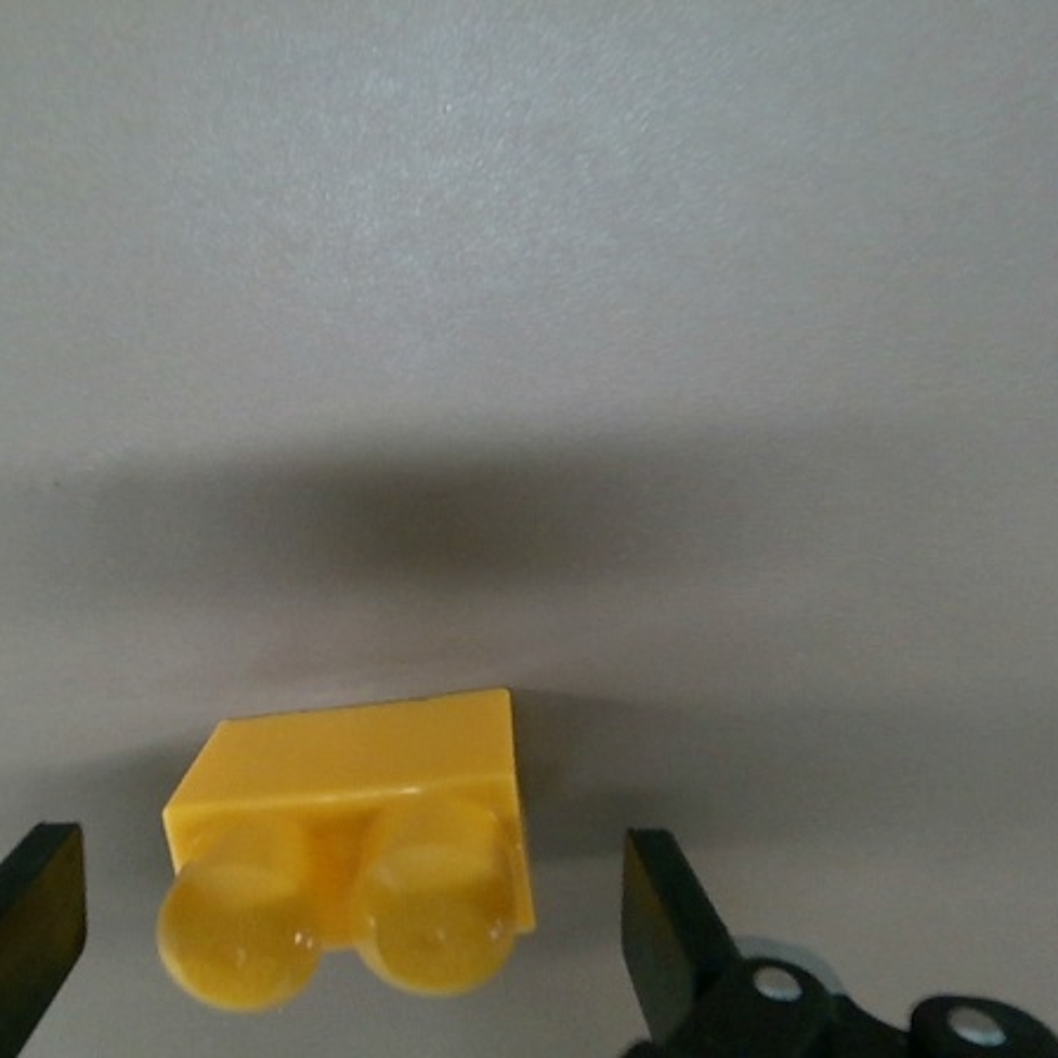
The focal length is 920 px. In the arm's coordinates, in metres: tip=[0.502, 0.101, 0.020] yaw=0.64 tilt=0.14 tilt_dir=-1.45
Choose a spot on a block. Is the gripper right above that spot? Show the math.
Block: at (353, 858)
Spot straight below the gripper: (358, 847)
Error right in the image ≈ 0.000 m
Error up in the image ≈ 0.000 m
Image right, in the arm's axes = (cos(yaw), sin(yaw)) = (cos(0.64), sin(0.64)) = (0.802, 0.597)
Image up, in the arm's axes = (-sin(yaw), cos(yaw)) = (-0.597, 0.802)
Move = error right × image right + error up × image up = 0.000 × (0.802, 0.597) + 0.000 × (-0.597, 0.802) = (0.000, 0.000) m
New position = tip + move = (0.502, 0.101) + (0.000, 0.000) = (0.502, 0.101) m
Length of the move = √(0.000² + 0.000²) = 0.000 m
Lined up (within 0.02 m)? 0.000 < 0.02, so yes
